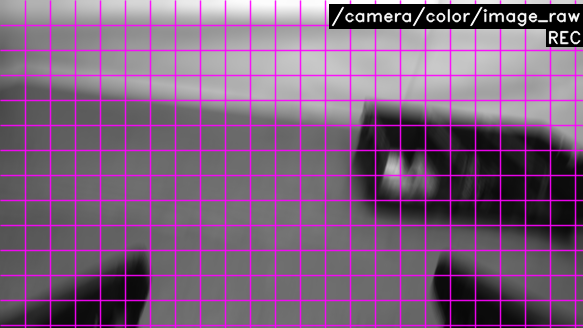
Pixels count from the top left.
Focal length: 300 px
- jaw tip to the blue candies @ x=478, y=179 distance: 42.0 cm.
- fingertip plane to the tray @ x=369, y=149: 30.3 cm.
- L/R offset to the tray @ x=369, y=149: 9.6 cm to the right.
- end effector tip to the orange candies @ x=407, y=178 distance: 34.0 cm.
